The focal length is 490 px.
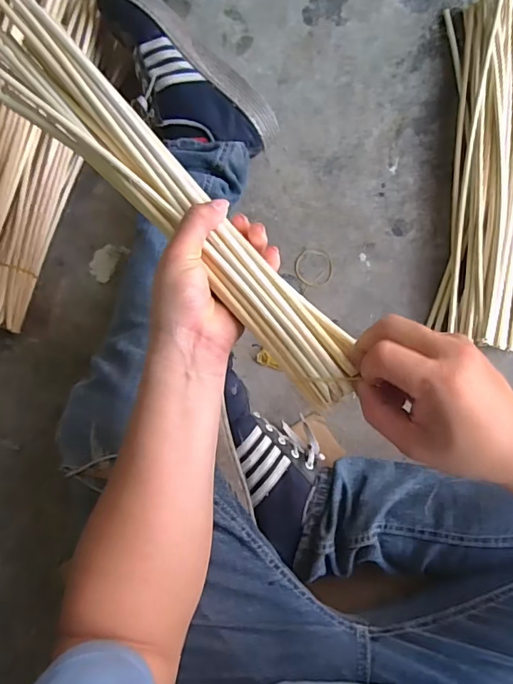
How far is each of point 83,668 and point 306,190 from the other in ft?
1.85

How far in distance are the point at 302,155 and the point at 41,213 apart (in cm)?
35.3

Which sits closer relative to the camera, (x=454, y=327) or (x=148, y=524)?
(x=148, y=524)

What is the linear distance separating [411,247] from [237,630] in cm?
47.3

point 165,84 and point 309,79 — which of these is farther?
point 309,79

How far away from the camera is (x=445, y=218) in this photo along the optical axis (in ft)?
2.01

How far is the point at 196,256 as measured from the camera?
35.8 centimetres

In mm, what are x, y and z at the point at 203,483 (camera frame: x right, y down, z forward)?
(-40, 107, 364)

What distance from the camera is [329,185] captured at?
644 millimetres

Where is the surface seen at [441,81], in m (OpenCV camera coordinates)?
(0.240, -0.338, 0.642)

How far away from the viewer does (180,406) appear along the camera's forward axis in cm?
35.2

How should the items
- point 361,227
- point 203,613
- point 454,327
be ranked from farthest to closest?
1. point 361,227
2. point 454,327
3. point 203,613

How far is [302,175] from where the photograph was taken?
65.1cm

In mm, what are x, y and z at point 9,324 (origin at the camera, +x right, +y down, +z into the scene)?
(-319, -22, 630)

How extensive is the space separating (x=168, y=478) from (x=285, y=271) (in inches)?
14.38

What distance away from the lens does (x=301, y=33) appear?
0.68 m

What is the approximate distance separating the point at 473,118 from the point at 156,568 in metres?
0.60

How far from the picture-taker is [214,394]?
36.8 centimetres

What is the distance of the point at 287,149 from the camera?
2.158 feet

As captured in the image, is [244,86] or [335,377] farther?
[244,86]

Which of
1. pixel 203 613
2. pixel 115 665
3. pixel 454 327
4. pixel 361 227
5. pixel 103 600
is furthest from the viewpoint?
pixel 361 227

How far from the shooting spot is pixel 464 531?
0.47 m

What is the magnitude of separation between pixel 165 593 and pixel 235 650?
0.14 meters
